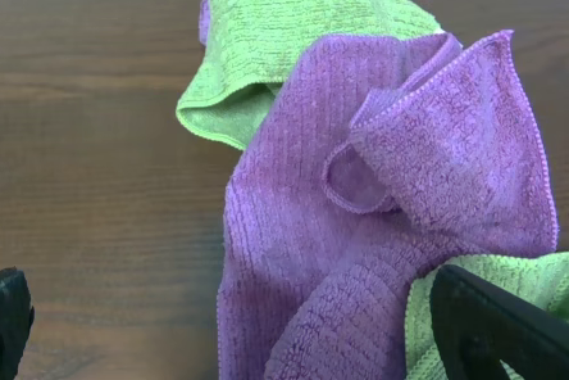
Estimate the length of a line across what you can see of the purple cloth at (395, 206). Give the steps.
True size ≈ 16.0 cm
Opposite edges: (225, 210), (552, 203)
Size in the image = √((552 − 225)² + (210 − 203)²) = 327 px
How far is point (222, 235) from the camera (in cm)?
23.6
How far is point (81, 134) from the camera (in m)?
0.29
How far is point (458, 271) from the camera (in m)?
0.09
